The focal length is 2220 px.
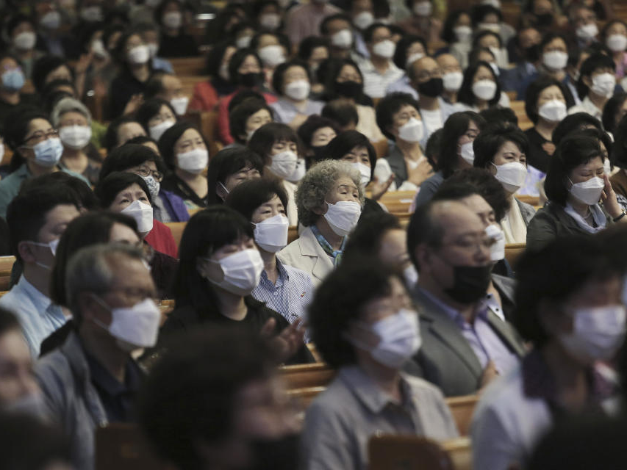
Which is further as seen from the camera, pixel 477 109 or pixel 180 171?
pixel 477 109

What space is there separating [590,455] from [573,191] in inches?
240

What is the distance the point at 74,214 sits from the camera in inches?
278

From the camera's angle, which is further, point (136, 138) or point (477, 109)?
point (477, 109)

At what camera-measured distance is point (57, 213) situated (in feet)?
23.1

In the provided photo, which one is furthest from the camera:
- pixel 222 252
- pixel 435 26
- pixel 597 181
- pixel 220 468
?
pixel 435 26

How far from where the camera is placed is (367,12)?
2061cm

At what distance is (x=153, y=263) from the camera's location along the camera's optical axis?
26.7ft

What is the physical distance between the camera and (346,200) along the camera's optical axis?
907 centimetres

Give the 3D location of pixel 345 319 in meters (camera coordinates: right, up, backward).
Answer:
(0.07, -0.19, -5.11)

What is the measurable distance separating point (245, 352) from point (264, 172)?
6885 millimetres

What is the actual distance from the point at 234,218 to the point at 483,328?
0.96 metres

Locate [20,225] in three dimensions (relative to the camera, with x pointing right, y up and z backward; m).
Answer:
(-0.92, 0.03, -6.95)

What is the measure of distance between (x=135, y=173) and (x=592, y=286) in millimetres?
4287

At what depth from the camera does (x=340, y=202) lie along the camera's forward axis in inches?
355

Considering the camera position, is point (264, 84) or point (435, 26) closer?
point (264, 84)

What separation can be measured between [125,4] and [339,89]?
611 cm

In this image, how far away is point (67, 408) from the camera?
5265mm

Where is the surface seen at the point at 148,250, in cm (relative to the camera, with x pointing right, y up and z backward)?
(-56, -5, -753)

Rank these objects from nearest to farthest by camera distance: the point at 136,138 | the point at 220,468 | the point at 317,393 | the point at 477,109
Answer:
the point at 220,468 → the point at 317,393 → the point at 136,138 → the point at 477,109

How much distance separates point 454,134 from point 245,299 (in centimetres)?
414

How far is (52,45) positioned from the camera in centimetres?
2019

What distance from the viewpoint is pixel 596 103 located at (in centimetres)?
1572
